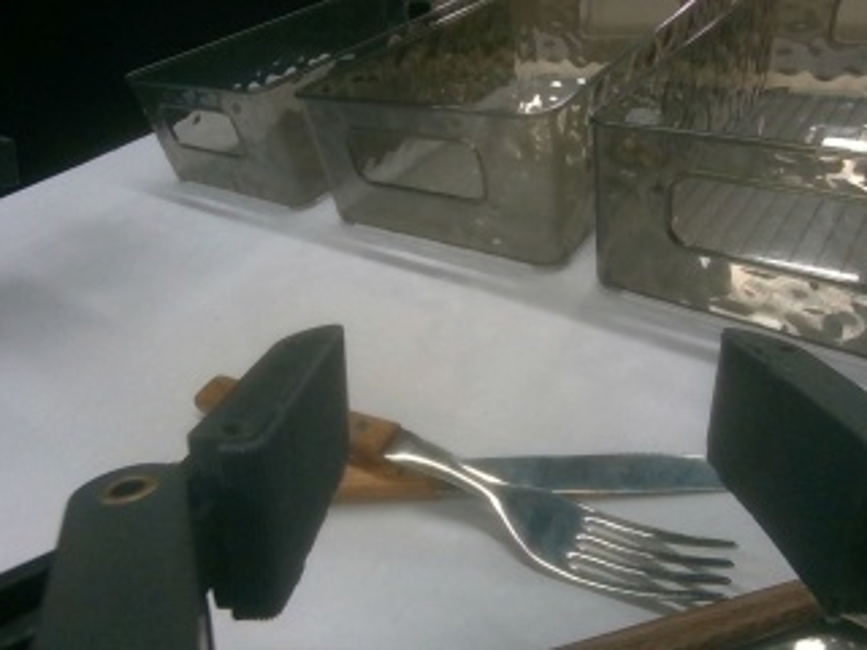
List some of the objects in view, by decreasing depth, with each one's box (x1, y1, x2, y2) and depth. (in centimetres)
1. clear gray plastic bin: [127, 0, 428, 206]; 35.5 cm
2. clear gray plastic bin: [301, 0, 707, 265]; 25.5 cm
3. knife with wooden handle: [195, 376, 723, 501]; 19.1 cm
4. silver fork: [385, 431, 734, 607]; 17.3 cm

